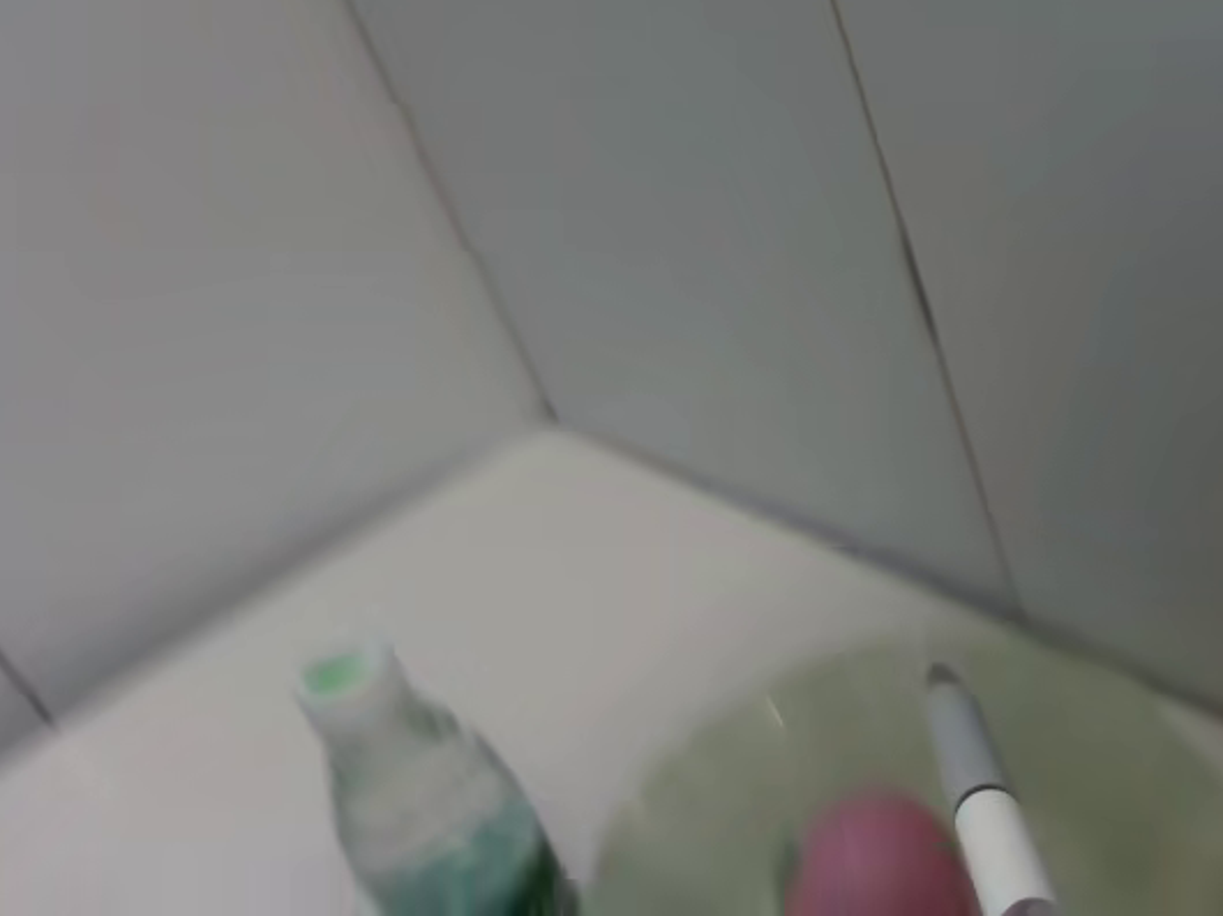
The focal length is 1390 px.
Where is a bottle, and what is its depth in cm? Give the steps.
Position in the image: (414, 790)
Endpoints: (338, 838), (499, 758)
Span in the image = √((499 - 338)² + (838 - 758)²) = 180 px
True span ≈ 5.7 cm
Distance from the camera = focal length × true span / span in the image = 1390 × 5.7 / 180 = 44.0 cm
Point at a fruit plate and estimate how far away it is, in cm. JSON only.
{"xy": [1127, 781], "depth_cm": 47.9}
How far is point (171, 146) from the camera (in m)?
0.775
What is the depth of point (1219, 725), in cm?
53.4
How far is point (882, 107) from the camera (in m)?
0.498
